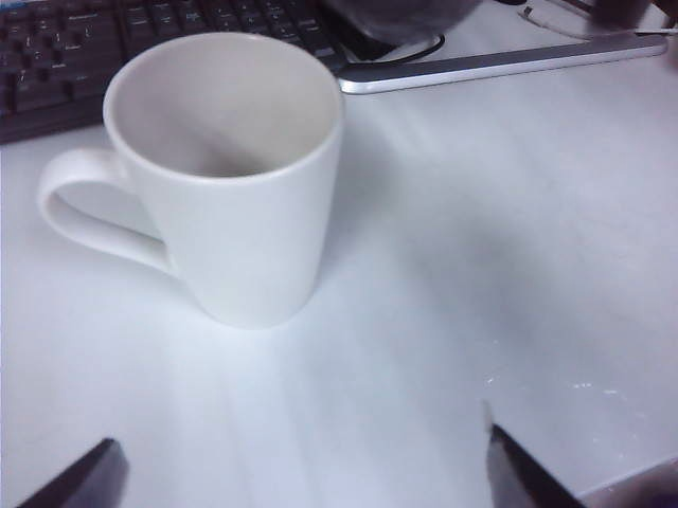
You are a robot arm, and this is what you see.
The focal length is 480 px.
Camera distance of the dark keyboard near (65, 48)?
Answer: 33.4cm
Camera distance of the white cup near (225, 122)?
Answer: 22.3cm
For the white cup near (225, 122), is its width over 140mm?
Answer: No
